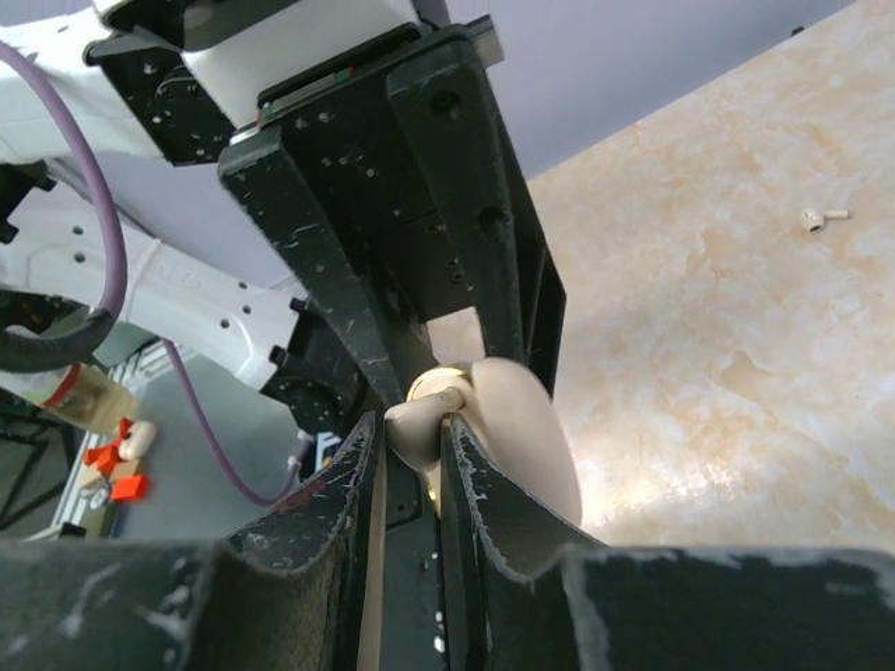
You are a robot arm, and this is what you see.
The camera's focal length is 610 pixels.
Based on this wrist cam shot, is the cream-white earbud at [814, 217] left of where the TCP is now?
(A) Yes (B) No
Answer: (B)
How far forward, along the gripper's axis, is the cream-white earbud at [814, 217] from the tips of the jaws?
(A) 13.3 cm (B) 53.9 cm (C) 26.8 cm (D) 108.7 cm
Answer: (C)
